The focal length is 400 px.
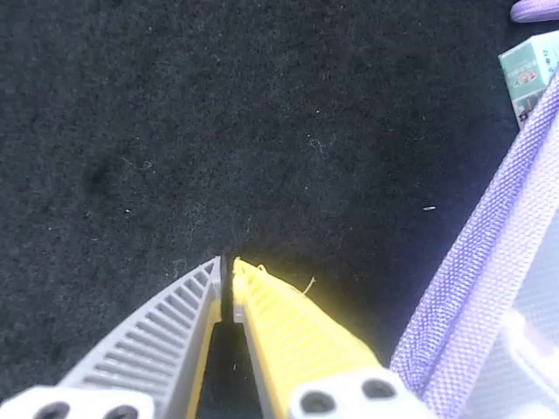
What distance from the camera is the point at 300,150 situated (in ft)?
0.474

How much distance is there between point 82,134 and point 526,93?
0.534ft

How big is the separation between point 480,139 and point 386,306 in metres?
0.073

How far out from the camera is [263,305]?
0.367 feet

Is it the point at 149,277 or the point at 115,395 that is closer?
the point at 115,395

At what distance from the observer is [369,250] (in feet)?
0.477

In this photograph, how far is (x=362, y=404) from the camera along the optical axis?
0.233ft

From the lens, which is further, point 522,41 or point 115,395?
point 522,41

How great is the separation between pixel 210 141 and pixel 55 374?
95mm

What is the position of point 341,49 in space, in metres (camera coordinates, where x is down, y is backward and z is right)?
(-0.058, -0.148, 0.027)

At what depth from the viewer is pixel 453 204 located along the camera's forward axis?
150 mm

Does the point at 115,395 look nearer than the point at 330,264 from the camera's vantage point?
Yes

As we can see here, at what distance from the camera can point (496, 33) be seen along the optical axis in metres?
0.155

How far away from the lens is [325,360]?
8.7cm

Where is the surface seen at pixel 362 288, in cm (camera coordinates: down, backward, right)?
(3.1, -14.4, 3.3)

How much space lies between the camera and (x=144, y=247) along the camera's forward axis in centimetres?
13.7

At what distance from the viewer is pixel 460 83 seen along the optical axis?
0.500 feet

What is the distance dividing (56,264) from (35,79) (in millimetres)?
64

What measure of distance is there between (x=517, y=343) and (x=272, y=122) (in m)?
0.119

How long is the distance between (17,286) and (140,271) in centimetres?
4.0

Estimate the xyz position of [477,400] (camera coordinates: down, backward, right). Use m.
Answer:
(0.068, -0.138, 0.072)
